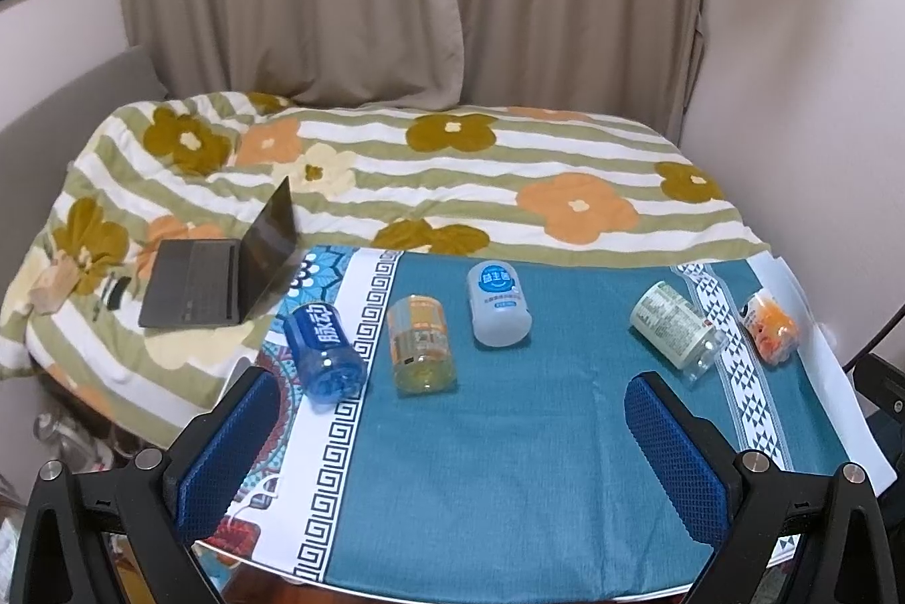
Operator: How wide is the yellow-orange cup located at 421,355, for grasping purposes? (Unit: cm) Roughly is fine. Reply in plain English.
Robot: Width-wise, the yellow-orange cup located at 421,355 comes in at 6 centimetres.
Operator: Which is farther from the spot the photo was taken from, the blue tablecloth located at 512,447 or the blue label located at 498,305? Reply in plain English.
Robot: Of the blue tablecloth located at 512,447 and the blue label located at 498,305, the more remote from the camera is the blue label.
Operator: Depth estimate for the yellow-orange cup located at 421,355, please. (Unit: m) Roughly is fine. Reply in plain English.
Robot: The camera sees the yellow-orange cup located at 421,355 at a depth of 0.36 metres.
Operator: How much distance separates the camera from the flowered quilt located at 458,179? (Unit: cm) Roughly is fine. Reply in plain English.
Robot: Seen from the camera, the flowered quilt located at 458,179 lies at a depth of 102 centimetres.
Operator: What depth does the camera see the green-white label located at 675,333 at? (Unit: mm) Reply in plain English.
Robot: Seen from the camera, the green-white label located at 675,333 lies at a depth of 381 millimetres.
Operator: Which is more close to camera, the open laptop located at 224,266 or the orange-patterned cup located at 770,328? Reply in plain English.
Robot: Between the open laptop located at 224,266 and the orange-patterned cup located at 770,328, the one that comes first in depth is the orange-patterned cup.
